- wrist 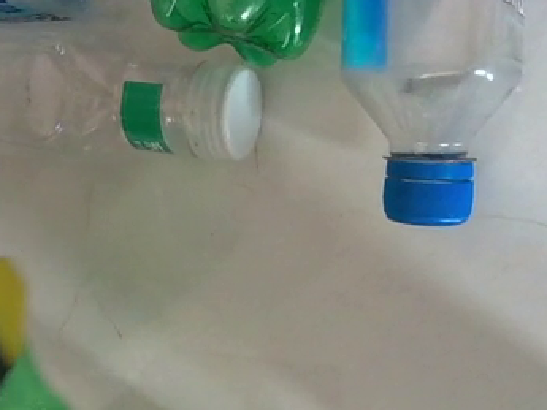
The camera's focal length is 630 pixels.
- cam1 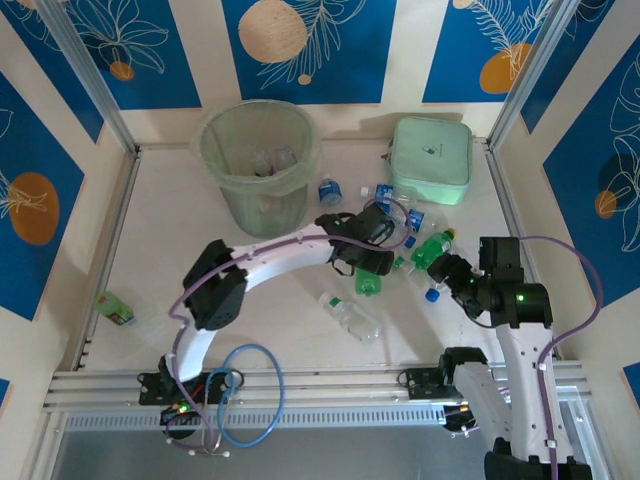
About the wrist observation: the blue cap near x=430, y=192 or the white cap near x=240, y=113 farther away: The white cap
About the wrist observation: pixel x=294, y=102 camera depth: 269 mm
